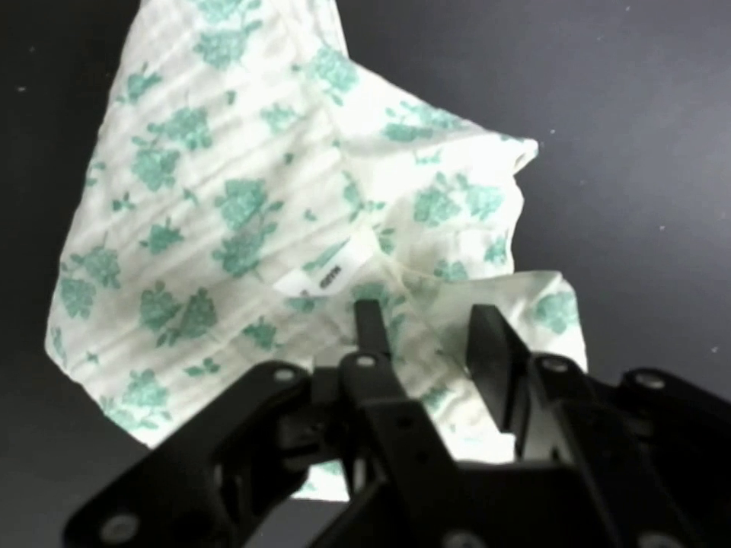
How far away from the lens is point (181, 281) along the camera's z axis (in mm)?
157

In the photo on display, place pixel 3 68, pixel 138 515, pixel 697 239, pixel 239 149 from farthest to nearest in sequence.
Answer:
1. pixel 697 239
2. pixel 3 68
3. pixel 239 149
4. pixel 138 515

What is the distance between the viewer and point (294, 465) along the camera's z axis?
11.9cm

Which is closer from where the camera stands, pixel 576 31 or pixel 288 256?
pixel 288 256

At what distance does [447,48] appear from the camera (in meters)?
0.181

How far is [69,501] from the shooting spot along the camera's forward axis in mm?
223

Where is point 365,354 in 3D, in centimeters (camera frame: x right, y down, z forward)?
(0.0, 1.9, 13.0)

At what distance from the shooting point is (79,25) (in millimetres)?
171

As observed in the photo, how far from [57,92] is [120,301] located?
74 mm

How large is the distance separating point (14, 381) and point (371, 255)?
0.151m

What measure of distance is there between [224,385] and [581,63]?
0.151 meters

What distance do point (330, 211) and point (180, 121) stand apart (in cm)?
4.9

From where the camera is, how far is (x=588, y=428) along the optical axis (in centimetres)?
10.0

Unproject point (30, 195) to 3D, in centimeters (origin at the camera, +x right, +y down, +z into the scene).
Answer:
(-11.6, -2.7, 18.5)

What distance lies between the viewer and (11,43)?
0.561ft

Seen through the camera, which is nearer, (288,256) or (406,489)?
(406,489)

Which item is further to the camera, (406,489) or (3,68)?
(3,68)

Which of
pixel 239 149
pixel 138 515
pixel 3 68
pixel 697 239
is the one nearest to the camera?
pixel 138 515

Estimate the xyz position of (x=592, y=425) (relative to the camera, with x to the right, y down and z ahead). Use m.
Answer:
(0.040, 0.027, 0.101)

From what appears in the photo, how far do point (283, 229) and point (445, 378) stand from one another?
63 millimetres

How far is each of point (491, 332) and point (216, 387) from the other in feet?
0.257

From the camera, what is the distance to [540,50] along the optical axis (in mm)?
184

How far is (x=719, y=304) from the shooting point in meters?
0.217
